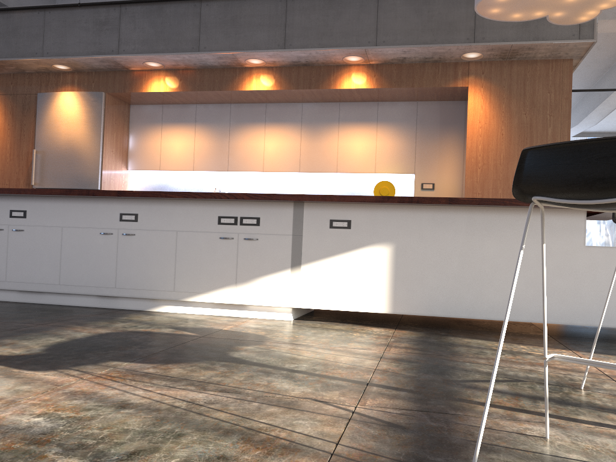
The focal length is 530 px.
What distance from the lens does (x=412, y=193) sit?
22.2 feet

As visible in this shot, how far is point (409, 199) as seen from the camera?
3790 mm

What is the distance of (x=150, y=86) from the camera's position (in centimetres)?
665

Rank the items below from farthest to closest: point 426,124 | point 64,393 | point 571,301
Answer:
point 426,124 > point 571,301 > point 64,393

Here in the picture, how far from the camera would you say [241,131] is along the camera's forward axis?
6981 millimetres

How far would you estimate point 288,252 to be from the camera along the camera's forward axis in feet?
13.4

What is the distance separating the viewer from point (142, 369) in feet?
7.61

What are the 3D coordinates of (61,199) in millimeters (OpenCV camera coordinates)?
(-2250, -362, 4455)

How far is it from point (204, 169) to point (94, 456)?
5998mm

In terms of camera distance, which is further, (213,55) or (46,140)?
(46,140)

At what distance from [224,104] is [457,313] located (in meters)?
4.59

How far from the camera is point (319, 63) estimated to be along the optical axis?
20.2 ft

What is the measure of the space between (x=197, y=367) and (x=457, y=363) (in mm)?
1297

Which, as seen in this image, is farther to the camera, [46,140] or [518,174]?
[46,140]

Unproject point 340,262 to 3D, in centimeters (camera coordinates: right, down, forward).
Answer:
(7, 15, 400)

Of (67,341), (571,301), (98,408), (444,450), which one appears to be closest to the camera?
(444,450)

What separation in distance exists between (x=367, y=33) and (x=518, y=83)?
68.0 inches

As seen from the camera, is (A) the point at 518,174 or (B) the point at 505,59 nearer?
(A) the point at 518,174

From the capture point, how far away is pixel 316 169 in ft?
22.2

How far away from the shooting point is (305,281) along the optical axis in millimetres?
4044

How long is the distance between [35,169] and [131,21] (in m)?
2.32

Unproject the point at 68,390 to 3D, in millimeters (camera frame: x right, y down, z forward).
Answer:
(-963, 541, 1956)

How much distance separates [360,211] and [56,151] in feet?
15.6
